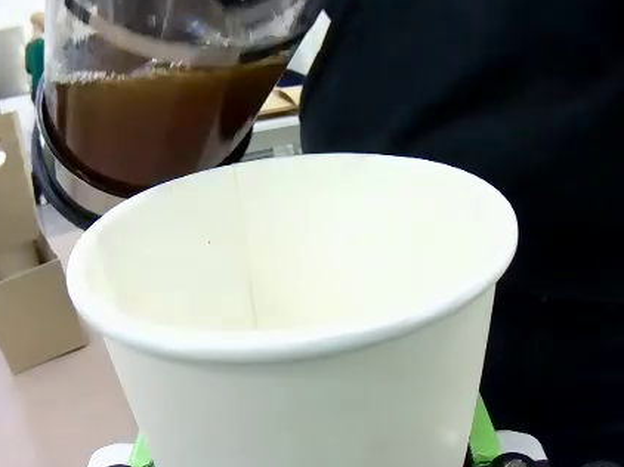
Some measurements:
**The cup at (308, 379) closer than pixel (5, 209)?**
Yes.

**Pixel (382, 444) closer than pixel (19, 144)?**
Yes.

**Pixel (499, 450) closer than pixel (5, 150)?**
Yes.

**Camera-to-pixel (95, 376) range? Tell me briefly.**
In camera coordinates, pixel (95, 376) has a depth of 43.1 cm.

